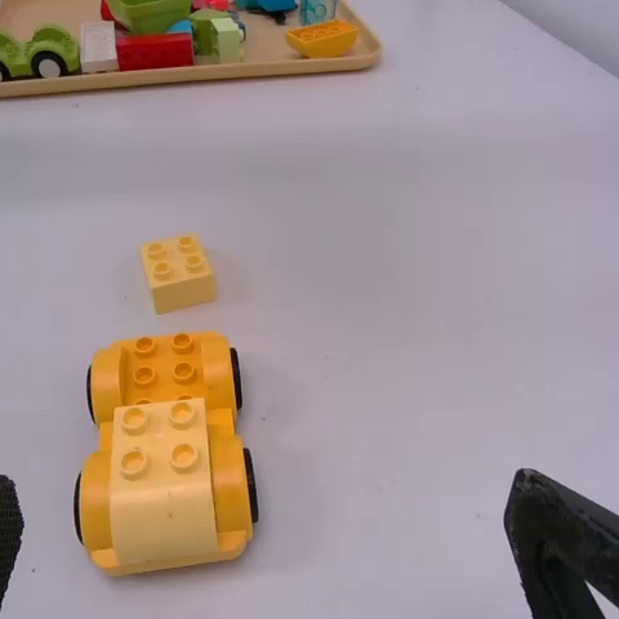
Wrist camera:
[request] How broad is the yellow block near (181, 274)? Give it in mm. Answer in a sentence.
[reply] The width across the yellow block near (181, 274) works out to 32 millimetres.
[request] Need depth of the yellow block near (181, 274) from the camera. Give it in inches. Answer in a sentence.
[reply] The distance from the camera to the yellow block near (181, 274) is 10.0 inches.
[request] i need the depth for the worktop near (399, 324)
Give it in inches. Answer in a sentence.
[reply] The worktop near (399, 324) lies at roughly 10.1 inches from the camera.
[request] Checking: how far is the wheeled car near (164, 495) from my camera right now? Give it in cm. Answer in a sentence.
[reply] Seen from the camera, the wheeled car near (164, 495) lies at a depth of 15.9 centimetres.
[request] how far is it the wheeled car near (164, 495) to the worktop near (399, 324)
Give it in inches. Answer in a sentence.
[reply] The worktop near (399, 324) lies at a distance from the wheeled car near (164, 495) of about 5.9 inches.
